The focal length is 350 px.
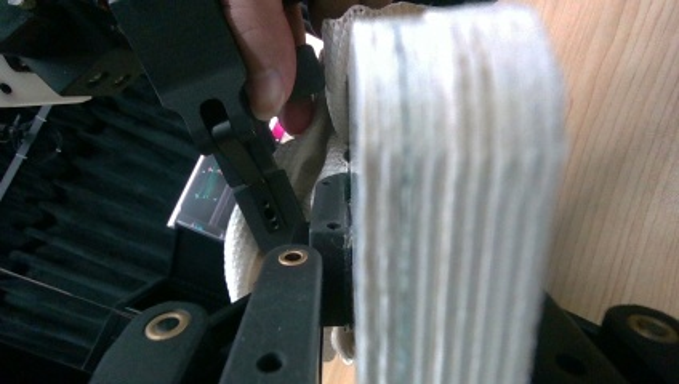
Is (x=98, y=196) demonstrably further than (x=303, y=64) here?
Yes

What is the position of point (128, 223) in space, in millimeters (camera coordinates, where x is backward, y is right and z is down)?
(-1848, -1126, 164)

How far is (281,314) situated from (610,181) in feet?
0.682

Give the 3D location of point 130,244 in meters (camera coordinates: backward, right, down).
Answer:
(-1.829, -1.106, 0.272)

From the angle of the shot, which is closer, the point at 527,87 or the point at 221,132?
the point at 527,87

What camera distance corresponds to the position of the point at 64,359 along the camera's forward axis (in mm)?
1699

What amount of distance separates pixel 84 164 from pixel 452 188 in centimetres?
224.7

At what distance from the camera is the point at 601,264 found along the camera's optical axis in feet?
0.578

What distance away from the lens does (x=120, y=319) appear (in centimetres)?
127.4

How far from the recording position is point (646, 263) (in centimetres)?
15.7

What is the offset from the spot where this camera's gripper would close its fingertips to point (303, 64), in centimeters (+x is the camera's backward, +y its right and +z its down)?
(-2.7, -2.4, -5.9)

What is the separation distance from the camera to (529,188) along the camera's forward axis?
0.050 m

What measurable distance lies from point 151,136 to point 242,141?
2037 millimetres

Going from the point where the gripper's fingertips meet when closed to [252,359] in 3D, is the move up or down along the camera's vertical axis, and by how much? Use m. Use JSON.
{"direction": "down", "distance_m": 0.018}

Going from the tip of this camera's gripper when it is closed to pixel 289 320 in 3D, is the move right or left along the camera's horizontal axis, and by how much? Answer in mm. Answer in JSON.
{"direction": "left", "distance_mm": 18}

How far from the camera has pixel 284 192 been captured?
0.472 feet

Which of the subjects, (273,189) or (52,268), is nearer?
(273,189)

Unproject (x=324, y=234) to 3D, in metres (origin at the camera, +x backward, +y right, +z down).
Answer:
(-0.093, -0.004, 0.011)

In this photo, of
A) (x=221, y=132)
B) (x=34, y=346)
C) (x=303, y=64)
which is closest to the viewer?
(x=221, y=132)

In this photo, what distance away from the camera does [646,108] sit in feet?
0.620

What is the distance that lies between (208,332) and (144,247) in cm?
206.9

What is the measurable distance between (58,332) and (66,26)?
7.207 feet

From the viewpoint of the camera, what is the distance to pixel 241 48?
108 millimetres

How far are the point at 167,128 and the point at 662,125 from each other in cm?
211.2

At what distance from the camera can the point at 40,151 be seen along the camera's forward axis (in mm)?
1730

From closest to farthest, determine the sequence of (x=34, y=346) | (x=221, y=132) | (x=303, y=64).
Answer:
(x=221, y=132) → (x=303, y=64) → (x=34, y=346)

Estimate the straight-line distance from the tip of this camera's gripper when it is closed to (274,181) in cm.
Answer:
4.7
